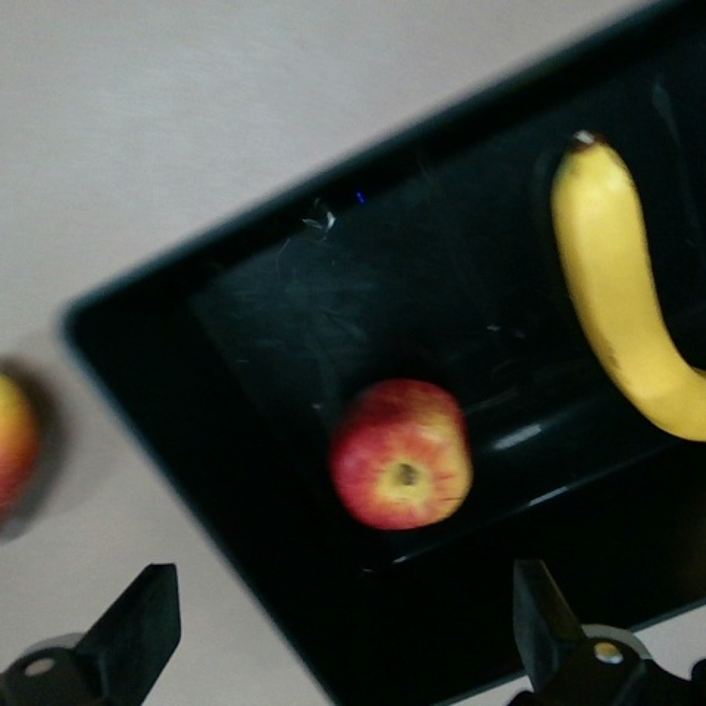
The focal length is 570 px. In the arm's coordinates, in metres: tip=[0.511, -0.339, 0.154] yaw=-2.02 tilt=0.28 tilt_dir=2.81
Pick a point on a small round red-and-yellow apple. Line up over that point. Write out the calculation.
Small round red-and-yellow apple: at (400, 453)
Going straight down, the gripper lands at: (355, 367)
Offset right in the picture ~ 0.021 m
Offset up in the picture ~ -0.019 m
Picture right, in the arm's axes = (cos(yaw), sin(yaw)) = (cos(-2.02), sin(-2.02)) = (-0.434, -0.901)
Picture up, in the arm's axes = (-sin(yaw), cos(yaw)) = (0.901, -0.434)
Move = offset right * picture right + offset up * picture up = 0.021 * (-0.434, -0.901) + (-0.019) * (0.901, -0.434) = (-0.026, -0.011) m
Goal = tip + move = (0.511, -0.339) + (-0.026, -0.011) = (0.485, -0.350) m
Distance to move = sqrt((-0.026)**2 + (-0.011)**2) = 0.028 m
Lined up before moving (within 0.02 m)? 0.028 >= 0.02, so no
